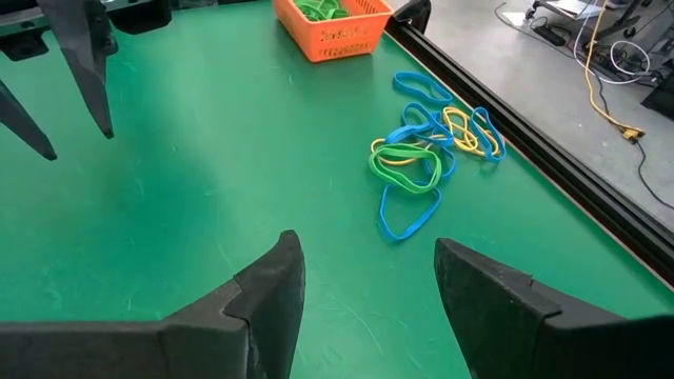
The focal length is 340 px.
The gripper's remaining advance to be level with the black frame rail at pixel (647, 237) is 16 cm.
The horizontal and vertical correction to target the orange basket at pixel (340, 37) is 1 cm to the left and 8 cm up.
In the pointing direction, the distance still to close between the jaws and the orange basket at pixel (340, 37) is 34 cm.
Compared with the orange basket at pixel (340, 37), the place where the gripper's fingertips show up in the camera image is lower.
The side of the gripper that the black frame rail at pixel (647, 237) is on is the right.
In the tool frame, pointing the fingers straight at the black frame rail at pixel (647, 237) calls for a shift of 25 cm to the right and 8 cm down.
